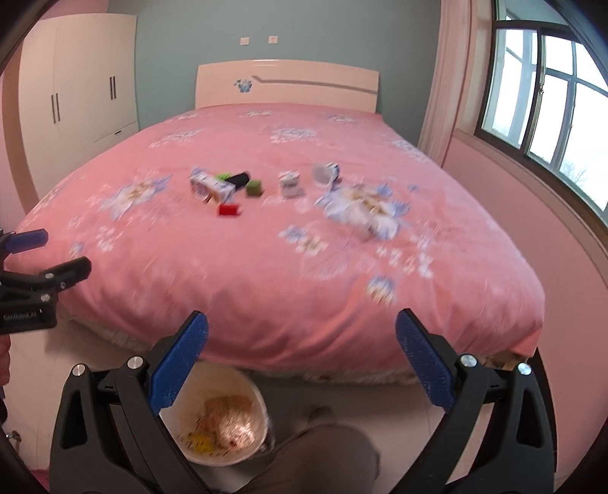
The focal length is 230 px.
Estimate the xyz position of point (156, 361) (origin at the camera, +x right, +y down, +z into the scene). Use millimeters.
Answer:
(-54, 42, 67)

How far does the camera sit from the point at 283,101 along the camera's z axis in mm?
1893

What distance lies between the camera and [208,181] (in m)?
0.47

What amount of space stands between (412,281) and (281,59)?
229.0 cm

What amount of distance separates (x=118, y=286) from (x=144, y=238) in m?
0.10

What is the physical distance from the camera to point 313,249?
1.249ft

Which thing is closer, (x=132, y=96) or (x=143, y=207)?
(x=143, y=207)

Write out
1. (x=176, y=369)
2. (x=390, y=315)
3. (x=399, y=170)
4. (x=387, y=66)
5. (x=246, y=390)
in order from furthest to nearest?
(x=387, y=66) > (x=399, y=170) > (x=246, y=390) > (x=390, y=315) > (x=176, y=369)

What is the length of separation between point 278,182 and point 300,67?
187.1 centimetres

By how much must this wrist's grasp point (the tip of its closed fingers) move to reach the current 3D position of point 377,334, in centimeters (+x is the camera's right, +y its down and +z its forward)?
(11.1, 9.1, 18.9)

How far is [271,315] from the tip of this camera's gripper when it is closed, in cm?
20.5

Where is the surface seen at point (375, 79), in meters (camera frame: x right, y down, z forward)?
(0.697, -1.599, 1.703)

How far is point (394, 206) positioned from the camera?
53.5 cm

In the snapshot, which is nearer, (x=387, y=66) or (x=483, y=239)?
(x=483, y=239)

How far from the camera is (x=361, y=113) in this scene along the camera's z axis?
181.4 cm

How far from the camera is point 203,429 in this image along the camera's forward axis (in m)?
0.48

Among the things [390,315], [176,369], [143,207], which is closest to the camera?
[176,369]

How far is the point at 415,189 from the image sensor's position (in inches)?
24.02

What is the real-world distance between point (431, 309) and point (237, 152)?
756 millimetres

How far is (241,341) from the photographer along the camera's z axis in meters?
0.34

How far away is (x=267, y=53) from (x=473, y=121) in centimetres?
197.4

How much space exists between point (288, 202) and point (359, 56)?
6.932 ft

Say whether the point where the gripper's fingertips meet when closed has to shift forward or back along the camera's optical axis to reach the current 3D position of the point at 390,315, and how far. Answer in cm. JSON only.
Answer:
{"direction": "forward", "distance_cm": 18.8}

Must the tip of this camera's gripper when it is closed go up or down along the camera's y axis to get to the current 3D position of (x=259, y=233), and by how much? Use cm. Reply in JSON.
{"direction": "up", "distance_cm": 6.3}

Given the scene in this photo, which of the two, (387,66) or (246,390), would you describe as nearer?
(246,390)

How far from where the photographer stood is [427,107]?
1725 mm

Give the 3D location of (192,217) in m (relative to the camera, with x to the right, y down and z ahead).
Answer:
(-0.221, -0.063, 0.433)
